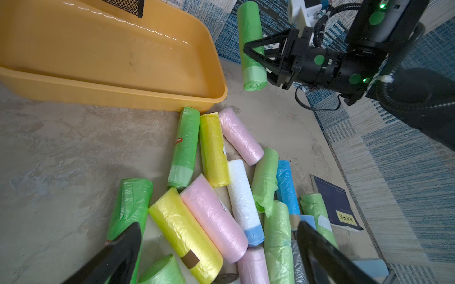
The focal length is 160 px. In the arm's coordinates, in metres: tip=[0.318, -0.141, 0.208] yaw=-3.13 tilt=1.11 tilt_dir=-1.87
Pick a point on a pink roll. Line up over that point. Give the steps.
Pink roll: pixel (211, 216)
Spot straight below the gripper: (153, 237)
Offset right in the image ≈ 0.071 m
Offset up in the image ≈ 0.025 m
Image right, in the arm's axes = (cos(yaw), sin(yaw)) = (cos(-3.13), sin(-3.13)) = (-1.000, -0.012)
Image up, in the arm's axes = (-sin(yaw), cos(yaw)) = (0.012, -1.000)
Move = offset right · image right + offset up · image up = 0.071 · (-1.000, -0.012) + 0.025 · (0.012, -1.000) = (-0.071, -0.026) m
Goal = tip + move = (0.318, -0.141) + (-0.071, -0.026) = (0.247, -0.167) m
Distance to move = √((-0.071)² + (-0.026)²) = 0.076 m
Lined up already (within 0.02 m)? 0.076 ≥ 0.02, so no
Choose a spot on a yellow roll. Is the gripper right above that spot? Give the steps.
Yellow roll: pixel (182, 228)
Spot straight below the gripper: (153, 237)
Offset right in the image ≈ 0.028 m
Offset up in the image ≈ 0.009 m
Image right, in the arm's axes = (cos(yaw), sin(yaw)) = (cos(-3.13), sin(-3.13)) = (-1.000, -0.012)
Image up, in the arm's axes = (-sin(yaw), cos(yaw)) = (0.012, -1.000)
Move = offset right · image right + offset up · image up = 0.028 · (-1.000, -0.012) + 0.009 · (0.012, -1.000) = (-0.028, -0.009) m
Goal = tip + move = (0.318, -0.141) + (-0.028, -0.009) = (0.290, -0.150) m
Distance to move = √((-0.028)² + (-0.009)²) = 0.029 m
Lined up (within 0.02 m)? 0.029 ≥ 0.02, so no
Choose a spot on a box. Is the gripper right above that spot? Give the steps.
Box: pixel (111, 56)
Spot straight below the gripper: (153, 237)
Offset right in the image ≈ -0.141 m
Offset up in the image ≈ 0.284 m
Image right, in the arm's axes = (cos(yaw), sin(yaw)) = (cos(-3.13), sin(-3.13)) = (-1.000, -0.012)
Image up, in the arm's axes = (-sin(yaw), cos(yaw)) = (0.012, -1.000)
Move = offset right · image right + offset up · image up = -0.141 · (-1.000, -0.012) + 0.284 · (0.012, -1.000) = (0.144, -0.282) m
Goal = tip + move = (0.318, -0.141) + (0.144, -0.282) = (0.462, -0.423) m
Distance to move = √(0.144² + (-0.282)²) = 0.317 m
Lined up (within 0.02 m)? 0.317 ≥ 0.02, so no
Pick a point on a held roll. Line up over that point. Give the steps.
Held roll: pixel (250, 37)
Spot straight below the gripper: (153, 237)
Offset right in the image ≈ 0.073 m
Offset up in the image ≈ 0.292 m
Image right, in the arm's axes = (cos(yaw), sin(yaw)) = (cos(-3.13), sin(-3.13)) = (-1.000, -0.012)
Image up, in the arm's axes = (-sin(yaw), cos(yaw)) = (0.012, -1.000)
Move = offset right · image right + offset up · image up = 0.073 · (-1.000, -0.012) + 0.292 · (0.012, -1.000) = (-0.069, -0.293) m
Goal = tip + move = (0.318, -0.141) + (-0.069, -0.293) = (0.249, -0.434) m
Distance to move = √((-0.069)² + (-0.293)²) = 0.301 m
Lined up already (within 0.02 m)? 0.301 ≥ 0.02, so no
